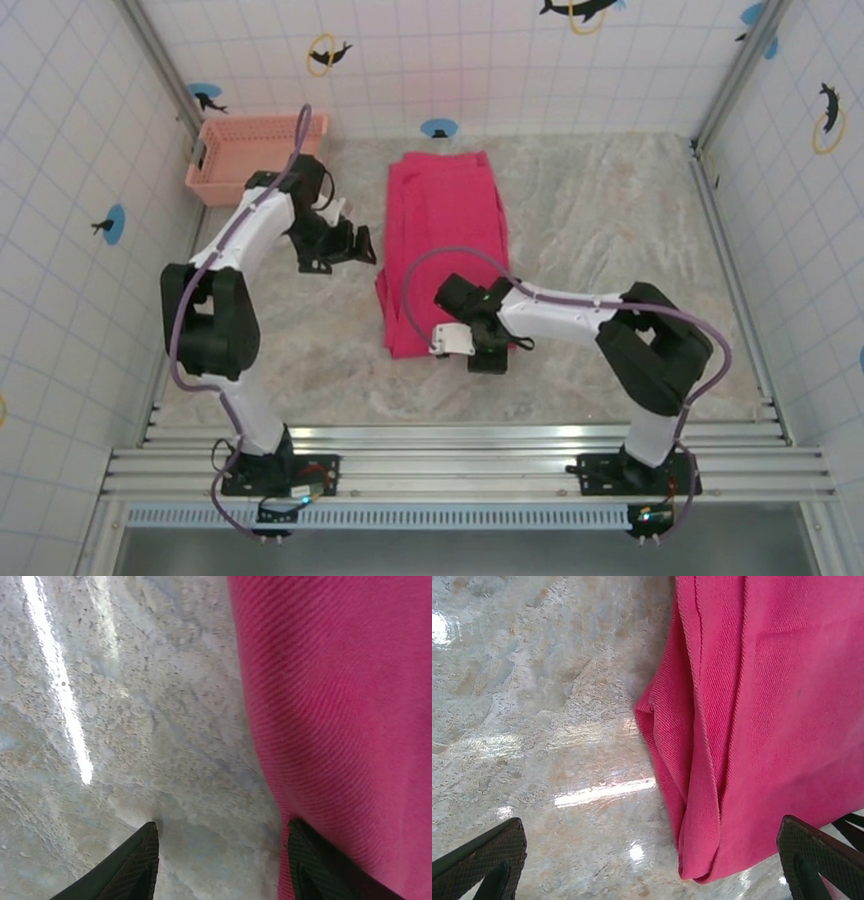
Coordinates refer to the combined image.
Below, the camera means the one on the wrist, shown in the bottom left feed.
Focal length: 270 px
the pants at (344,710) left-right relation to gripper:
right
